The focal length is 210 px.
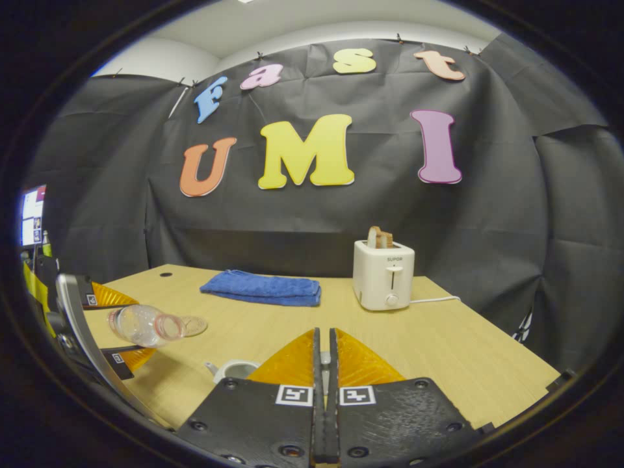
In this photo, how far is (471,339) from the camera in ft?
0.88

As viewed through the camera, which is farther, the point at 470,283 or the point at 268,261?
the point at 268,261

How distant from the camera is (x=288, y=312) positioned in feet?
1.54

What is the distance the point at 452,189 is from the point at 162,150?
60.21 inches

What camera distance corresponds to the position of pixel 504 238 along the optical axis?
508 mm

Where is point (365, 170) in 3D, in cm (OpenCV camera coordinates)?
(17.6, -24.5, 67.5)

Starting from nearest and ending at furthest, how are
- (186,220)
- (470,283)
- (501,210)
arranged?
(501,210)
(470,283)
(186,220)

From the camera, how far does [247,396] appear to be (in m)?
0.06

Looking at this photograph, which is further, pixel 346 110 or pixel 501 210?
pixel 346 110

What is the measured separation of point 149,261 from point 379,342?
1315 mm

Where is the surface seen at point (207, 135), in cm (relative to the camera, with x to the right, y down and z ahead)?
(-54.8, -59.7, 91.3)

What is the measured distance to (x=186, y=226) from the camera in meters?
0.92

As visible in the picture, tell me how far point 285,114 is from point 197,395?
100.7cm

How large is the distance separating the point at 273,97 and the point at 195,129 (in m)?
0.51

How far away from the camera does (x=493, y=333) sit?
10.41 inches

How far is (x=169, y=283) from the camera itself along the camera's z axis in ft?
2.12

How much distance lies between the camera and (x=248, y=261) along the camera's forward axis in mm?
843

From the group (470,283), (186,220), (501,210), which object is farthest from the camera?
(186,220)

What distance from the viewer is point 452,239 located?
24.30 inches

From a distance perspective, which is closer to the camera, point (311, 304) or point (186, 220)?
point (311, 304)

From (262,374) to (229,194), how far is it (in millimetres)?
874

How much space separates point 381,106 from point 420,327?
2.664ft

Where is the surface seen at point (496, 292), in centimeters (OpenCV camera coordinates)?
(65.6, 21.6, 52.1)
